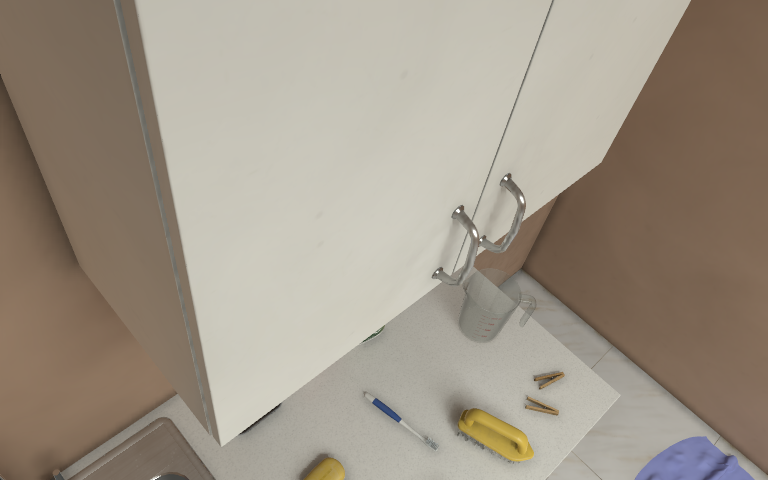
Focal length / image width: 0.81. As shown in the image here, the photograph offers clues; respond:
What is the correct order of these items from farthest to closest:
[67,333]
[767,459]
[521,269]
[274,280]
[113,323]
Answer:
[521,269]
[767,459]
[113,323]
[67,333]
[274,280]

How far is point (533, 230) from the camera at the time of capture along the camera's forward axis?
250.3cm

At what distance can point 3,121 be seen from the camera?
2.112 ft

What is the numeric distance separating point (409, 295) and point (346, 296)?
0.560 feet

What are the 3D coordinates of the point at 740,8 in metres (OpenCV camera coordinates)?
(0.931, -0.604, 1.639)

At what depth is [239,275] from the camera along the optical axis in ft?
1.666

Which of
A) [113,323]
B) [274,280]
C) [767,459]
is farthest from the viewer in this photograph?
[767,459]

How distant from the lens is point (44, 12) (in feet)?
1.307

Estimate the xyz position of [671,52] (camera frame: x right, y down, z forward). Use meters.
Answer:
(0.837, -0.546, 1.828)

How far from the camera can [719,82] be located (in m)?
1.769

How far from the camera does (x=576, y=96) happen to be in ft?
2.627

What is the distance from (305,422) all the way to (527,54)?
0.916 m

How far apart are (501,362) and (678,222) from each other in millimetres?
1024

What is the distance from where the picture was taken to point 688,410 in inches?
96.50

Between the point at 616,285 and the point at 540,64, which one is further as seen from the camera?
the point at 616,285

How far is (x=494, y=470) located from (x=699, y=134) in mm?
1231

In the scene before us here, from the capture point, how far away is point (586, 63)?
0.750 metres

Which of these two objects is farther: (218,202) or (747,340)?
(747,340)

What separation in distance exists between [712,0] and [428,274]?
135.6cm

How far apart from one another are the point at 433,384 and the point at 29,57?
3.506ft

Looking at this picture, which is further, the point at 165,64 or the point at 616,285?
the point at 616,285

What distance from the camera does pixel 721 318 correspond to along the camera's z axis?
2.143m

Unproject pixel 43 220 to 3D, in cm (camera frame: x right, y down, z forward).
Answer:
(-41.3, -2.4, 76.1)
